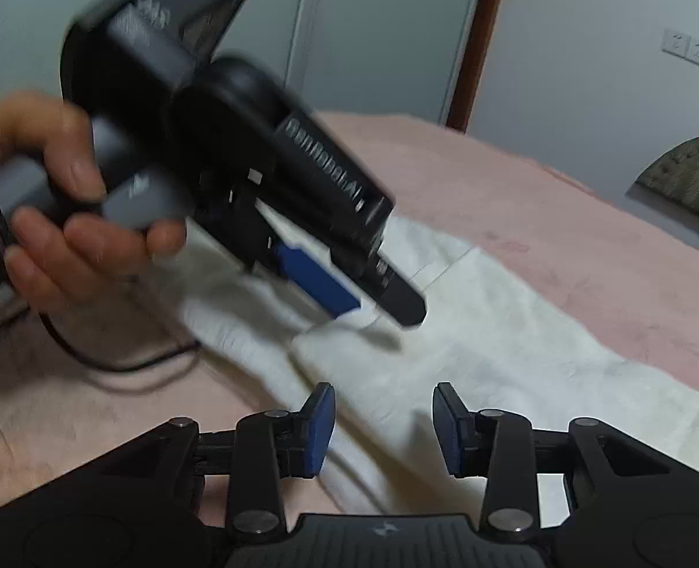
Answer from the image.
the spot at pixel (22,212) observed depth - 5 inches
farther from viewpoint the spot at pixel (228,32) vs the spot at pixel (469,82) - the spot at pixel (469,82)
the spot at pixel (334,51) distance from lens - 41 inches
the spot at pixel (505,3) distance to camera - 53 inches
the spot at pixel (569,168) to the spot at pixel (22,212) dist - 63 inches
